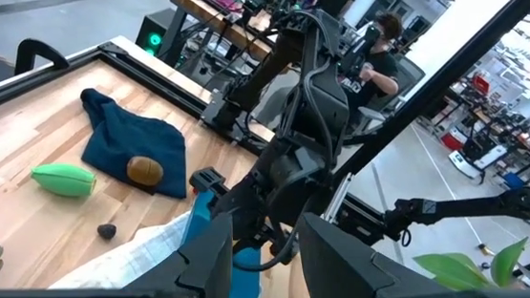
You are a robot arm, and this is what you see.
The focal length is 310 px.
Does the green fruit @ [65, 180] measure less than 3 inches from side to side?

Yes.

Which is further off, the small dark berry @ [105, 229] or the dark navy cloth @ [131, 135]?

The dark navy cloth.

